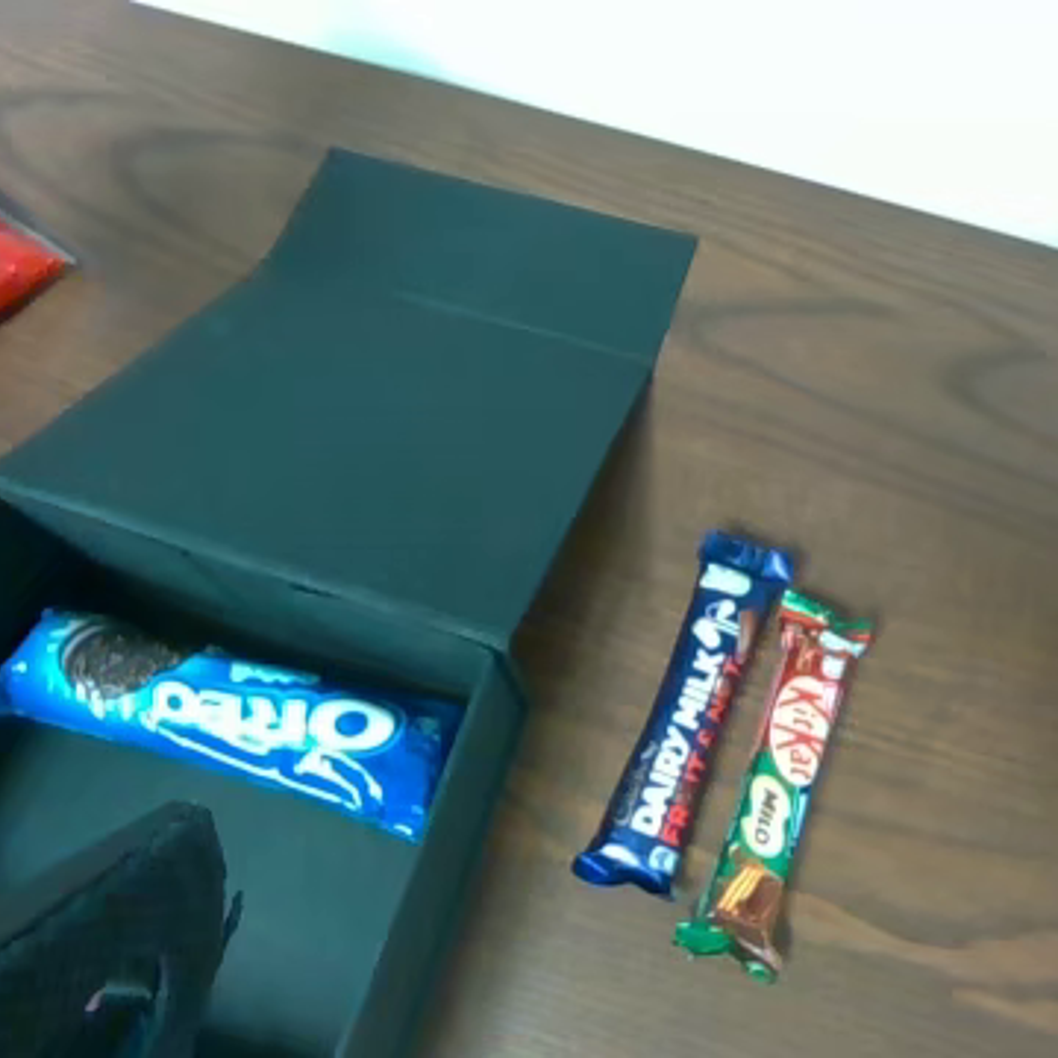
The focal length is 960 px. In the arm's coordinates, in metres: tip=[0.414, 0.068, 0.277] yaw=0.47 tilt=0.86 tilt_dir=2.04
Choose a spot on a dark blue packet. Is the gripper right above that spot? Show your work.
Dark blue packet: at (745, 571)
Spot straight below the gripper: (661, 939)
Error right in the picture: about 0.034 m
Error up in the picture: about 0.139 m
Picture right, in the arm's axes = (cos(yaw), sin(yaw)) = (cos(0.47), sin(0.47)) = (0.892, 0.453)
Picture up, in the arm's axes = (-sin(yaw), cos(yaw)) = (-0.453, 0.892)
Move = error right * picture right + error up * picture up = 0.034 * (0.892, 0.453) + 0.139 * (-0.453, 0.892) = (-0.033, 0.139) m
Target = tip + move = (0.414, 0.068) + (-0.033, 0.139) = (0.381, 0.207) m
Distance to move = sqrt((-0.033)^2 + 0.139^2) = 0.143 m
Lined up (within 0.02 m)? 0.143 >= 0.02, so no
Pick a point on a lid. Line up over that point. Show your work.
Lid: at (354, 439)
Spot straight below the gripper: (661, 939)
Error right in the picture: about -0.122 m
Error up in the picture: about 0.179 m
Picture right, in the arm's axes = (cos(yaw), sin(yaw)) = (cos(0.47), sin(0.47)) = (0.892, 0.453)
Picture up, in the arm's axes = (-sin(yaw), cos(yaw)) = (-0.453, 0.892)
Move = error right * picture right + error up * picture up = -0.122 * (0.892, 0.453) + 0.179 * (-0.453, 0.892) = (-0.190, 0.104) m
Target = tip + move = (0.414, 0.068) + (-0.190, 0.104) = (0.224, 0.172) m
Distance to move = sqrt((-0.190)^2 + 0.104^2) = 0.217 m
Lined up before moving (within 0.02 m)? 0.217 >= 0.02, so no
